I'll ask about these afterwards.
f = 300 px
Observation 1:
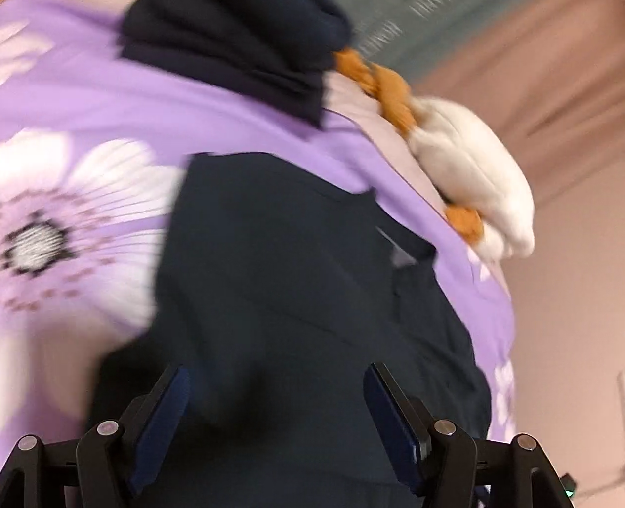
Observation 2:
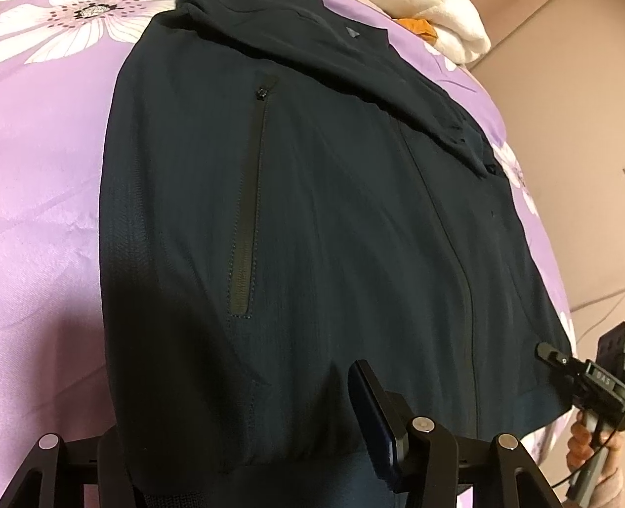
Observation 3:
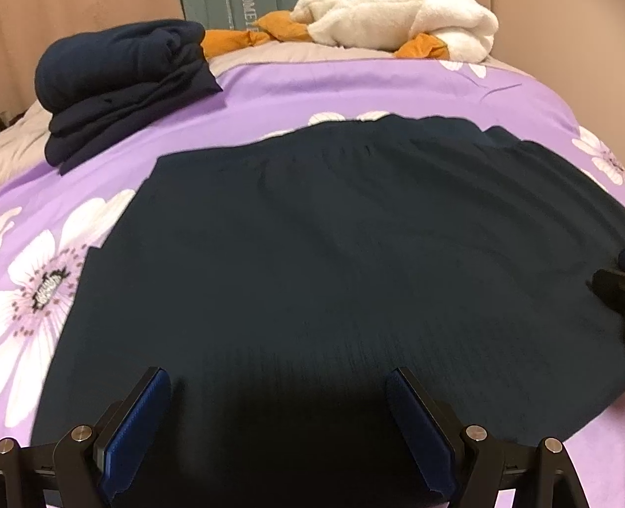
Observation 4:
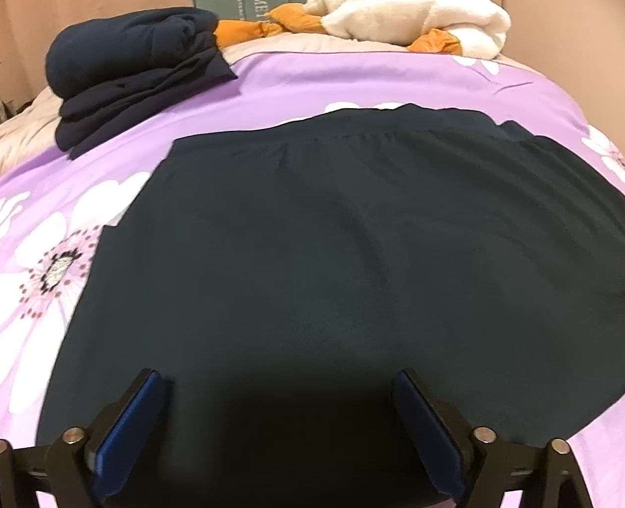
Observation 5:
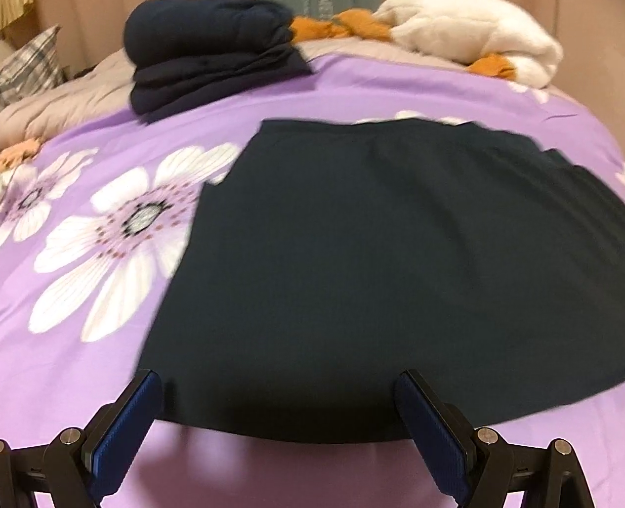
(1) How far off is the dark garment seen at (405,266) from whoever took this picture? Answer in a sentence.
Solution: The dark garment seen at (405,266) is at a depth of 16.9 centimeters.
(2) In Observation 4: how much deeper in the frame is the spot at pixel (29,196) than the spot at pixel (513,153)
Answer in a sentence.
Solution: The front-to-back separation from the spot at pixel (513,153) back to the spot at pixel (29,196) is 6.1 centimeters.
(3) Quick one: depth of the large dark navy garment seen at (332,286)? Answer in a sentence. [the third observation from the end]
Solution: The range from the camera to the large dark navy garment seen at (332,286) is 15.7 centimeters.
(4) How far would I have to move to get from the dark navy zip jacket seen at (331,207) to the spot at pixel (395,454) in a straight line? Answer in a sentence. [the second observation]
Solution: The distance separating the dark navy zip jacket seen at (331,207) and the spot at pixel (395,454) is roughly 14.0 centimeters.
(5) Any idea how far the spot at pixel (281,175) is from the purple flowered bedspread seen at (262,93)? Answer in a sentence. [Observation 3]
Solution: The direct distance between the spot at pixel (281,175) and the purple flowered bedspread seen at (262,93) works out to 28.6 centimeters.
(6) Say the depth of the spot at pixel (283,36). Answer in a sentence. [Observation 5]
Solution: The estimated depth of the spot at pixel (283,36) from the camera is 43.3 centimeters.
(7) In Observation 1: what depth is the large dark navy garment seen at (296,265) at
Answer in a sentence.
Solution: The estimated depth of the large dark navy garment seen at (296,265) from the camera is 25.2 centimeters.
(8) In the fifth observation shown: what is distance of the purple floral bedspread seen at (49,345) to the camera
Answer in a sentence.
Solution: The distance from the camera to the purple floral bedspread seen at (49,345) comes out to 15.3 centimeters.
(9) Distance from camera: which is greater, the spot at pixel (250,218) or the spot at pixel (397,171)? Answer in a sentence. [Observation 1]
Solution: Of the spot at pixel (250,218) and the spot at pixel (397,171), the one sitting further away is the spot at pixel (397,171).
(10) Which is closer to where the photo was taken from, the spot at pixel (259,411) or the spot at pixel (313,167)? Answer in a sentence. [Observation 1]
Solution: When the spot at pixel (259,411) and the spot at pixel (313,167) are compared by distance to the camera, the closer is the spot at pixel (259,411).
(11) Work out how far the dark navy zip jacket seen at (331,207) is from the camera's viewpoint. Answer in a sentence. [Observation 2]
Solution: From where the picture was taken, the dark navy zip jacket seen at (331,207) is about 18.0 centimeters away.
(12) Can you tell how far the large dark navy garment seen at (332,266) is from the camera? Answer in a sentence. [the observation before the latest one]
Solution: Seen from the camera, the large dark navy garment seen at (332,266) lies at a depth of 15.7 centimeters.
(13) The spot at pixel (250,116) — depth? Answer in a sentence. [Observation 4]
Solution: The range from the camera to the spot at pixel (250,116) is 36.5 centimeters.
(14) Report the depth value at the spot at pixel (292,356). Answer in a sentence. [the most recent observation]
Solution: The z-distance from the camera to the spot at pixel (292,356) is 13.0 centimeters.
